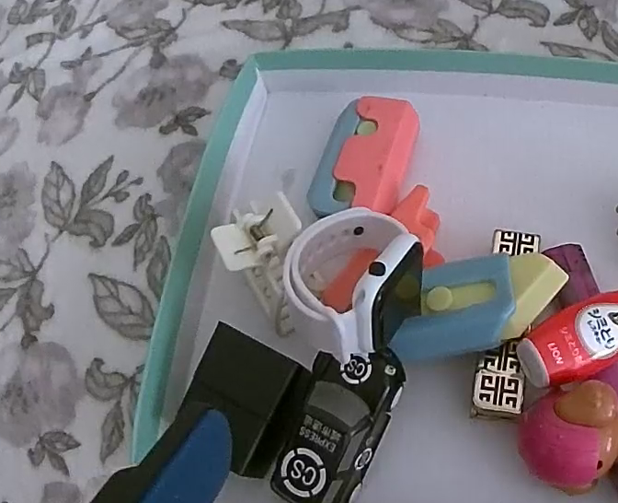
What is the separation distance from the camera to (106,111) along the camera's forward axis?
362 mm

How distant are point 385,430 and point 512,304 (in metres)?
0.076

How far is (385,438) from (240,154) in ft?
0.548

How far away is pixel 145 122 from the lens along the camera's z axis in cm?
34.6

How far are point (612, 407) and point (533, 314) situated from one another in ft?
0.155

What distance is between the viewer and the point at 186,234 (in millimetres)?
263

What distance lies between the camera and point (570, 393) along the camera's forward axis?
0.179 meters

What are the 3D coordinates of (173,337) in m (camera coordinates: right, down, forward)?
(-0.063, 0.038, 0.250)

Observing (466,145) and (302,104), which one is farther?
(302,104)

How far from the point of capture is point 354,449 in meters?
0.196

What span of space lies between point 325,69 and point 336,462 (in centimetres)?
20.8

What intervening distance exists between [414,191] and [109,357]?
0.173 metres

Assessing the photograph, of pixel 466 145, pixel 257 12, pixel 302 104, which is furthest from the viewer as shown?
pixel 257 12

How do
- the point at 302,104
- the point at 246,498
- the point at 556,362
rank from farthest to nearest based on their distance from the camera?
the point at 302,104 → the point at 246,498 → the point at 556,362

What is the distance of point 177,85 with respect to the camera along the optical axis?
0.355 meters

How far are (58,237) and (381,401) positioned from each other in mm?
225

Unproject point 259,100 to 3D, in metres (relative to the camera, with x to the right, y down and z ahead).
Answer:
(-0.031, -0.085, 0.320)

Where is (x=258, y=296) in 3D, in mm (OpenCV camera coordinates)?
(-23, 20, 260)

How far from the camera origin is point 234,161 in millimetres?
301

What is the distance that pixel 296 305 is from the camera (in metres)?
0.193

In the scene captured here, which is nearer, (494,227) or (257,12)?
(494,227)

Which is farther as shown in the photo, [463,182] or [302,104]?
[302,104]

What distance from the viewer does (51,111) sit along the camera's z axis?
0.379m
